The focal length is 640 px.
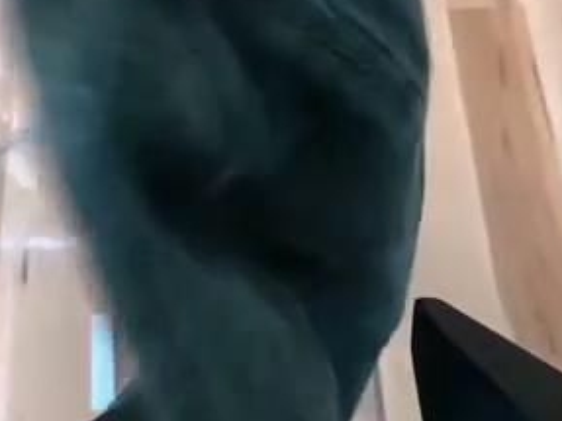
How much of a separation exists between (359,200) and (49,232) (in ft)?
0.767

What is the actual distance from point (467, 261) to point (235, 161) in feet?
0.772

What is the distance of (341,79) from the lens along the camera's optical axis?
0.281 feet

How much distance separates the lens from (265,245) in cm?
8.5

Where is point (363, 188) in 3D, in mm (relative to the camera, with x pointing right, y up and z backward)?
(12, 3, -90)

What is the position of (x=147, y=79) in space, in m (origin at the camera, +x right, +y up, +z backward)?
(-0.016, 0.016, -0.076)

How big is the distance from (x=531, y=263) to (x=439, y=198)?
0.174ft

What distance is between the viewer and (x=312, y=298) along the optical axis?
0.287ft

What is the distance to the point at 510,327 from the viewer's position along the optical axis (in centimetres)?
28.6

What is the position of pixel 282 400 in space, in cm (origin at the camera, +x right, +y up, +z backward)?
(0.0, -2.3, -7.7)

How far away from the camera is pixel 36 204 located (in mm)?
297

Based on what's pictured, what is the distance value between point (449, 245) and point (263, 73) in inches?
9.20

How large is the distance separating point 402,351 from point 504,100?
5.68 inches

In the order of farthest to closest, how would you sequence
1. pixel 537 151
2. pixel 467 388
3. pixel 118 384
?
pixel 537 151, pixel 118 384, pixel 467 388

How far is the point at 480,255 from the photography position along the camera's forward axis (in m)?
0.298

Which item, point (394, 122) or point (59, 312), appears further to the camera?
point (59, 312)

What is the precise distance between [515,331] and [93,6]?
261mm

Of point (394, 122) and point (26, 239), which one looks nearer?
point (394, 122)

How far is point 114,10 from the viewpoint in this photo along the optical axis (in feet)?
0.242

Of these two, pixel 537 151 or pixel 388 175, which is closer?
pixel 388 175

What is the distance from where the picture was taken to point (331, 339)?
88mm

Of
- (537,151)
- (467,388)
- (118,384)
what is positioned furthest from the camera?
(537,151)

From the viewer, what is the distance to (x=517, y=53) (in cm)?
34.0
